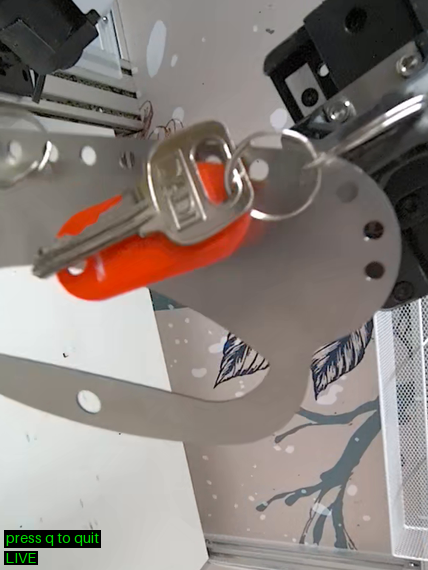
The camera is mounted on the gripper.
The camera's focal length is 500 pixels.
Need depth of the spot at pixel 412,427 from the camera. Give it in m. 0.666
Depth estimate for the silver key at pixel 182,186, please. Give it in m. 0.114
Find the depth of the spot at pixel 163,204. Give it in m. 0.115
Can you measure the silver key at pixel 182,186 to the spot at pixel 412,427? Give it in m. 0.650
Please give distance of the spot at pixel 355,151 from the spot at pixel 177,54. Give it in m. 0.745
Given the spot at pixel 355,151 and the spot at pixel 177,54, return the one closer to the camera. spot at pixel 355,151
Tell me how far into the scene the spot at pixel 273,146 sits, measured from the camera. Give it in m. 0.112
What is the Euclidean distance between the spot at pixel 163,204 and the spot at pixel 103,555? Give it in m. 0.615
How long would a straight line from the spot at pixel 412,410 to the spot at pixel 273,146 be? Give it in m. 0.637
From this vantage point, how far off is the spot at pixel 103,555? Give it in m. 0.590
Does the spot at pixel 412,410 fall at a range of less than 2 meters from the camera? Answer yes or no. Yes
